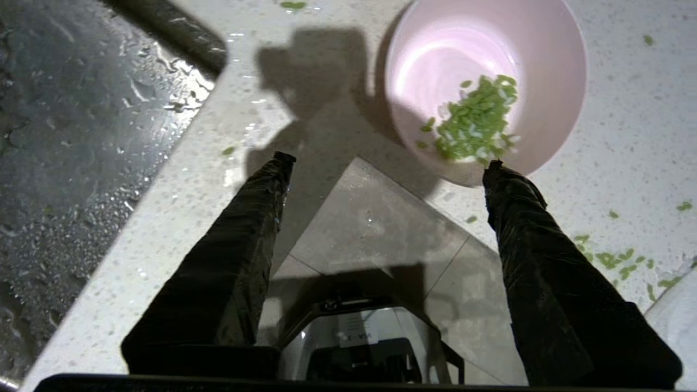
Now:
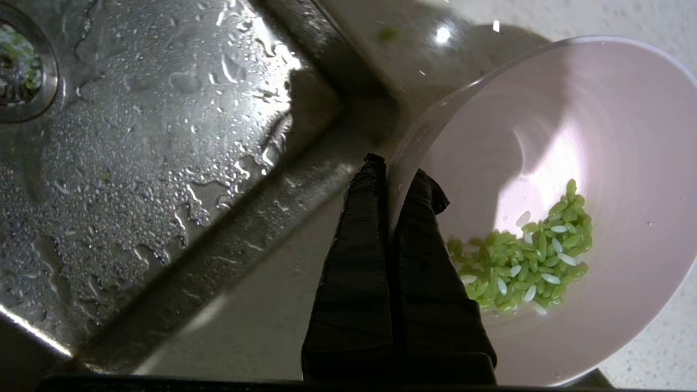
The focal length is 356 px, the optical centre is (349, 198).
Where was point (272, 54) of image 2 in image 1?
[174, 70]
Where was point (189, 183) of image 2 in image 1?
[126, 200]
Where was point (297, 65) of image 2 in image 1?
[198, 74]
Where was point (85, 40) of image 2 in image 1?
[8, 94]
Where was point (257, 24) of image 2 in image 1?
[154, 48]
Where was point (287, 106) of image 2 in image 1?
[197, 111]
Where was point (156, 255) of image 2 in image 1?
hidden
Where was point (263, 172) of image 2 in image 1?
hidden
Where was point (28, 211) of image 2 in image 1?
out of view
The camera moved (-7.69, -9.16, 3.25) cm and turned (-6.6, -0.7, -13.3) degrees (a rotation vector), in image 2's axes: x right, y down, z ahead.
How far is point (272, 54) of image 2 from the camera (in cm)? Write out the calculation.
Match in image 1: (174, 70)
Lens distortion: small
Without the rotation = (174, 70) rotated by (6.6, 0.7, 13.3) degrees = (210, -17)
Parallax in y = -17 - 54 = -71 px
Pixels from centre = -17 - 198 = -215 px
Depth = (focal length · move down - pixels from centre · move ahead) / parallax = (356 · (-9.16) - (-215) · 3.25) / (-71) = (-3260.96 - (-698.75)) / (-71) = -2562.21 / (-71) = 36.1 cm
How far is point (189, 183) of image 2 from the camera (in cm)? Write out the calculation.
Match in image 1: (126, 200)
Lens distortion: small
Without the rotation = (126, 200) rotated by (6.6, 0.7, 13.3) degrees = (139, 108)
Parallax in y = 108 - 183 = -75 px
Pixels from centre = 108 - 198 = -90 px
Depth = (focal length · move down - pixels from centre · move ahead) / parallax = (356 · (-9.16) - (-90) · 3.25) / (-75) = (-3260.96 - (-292.5)) / (-75) = -2968.46 / (-75) = 39.6 cm
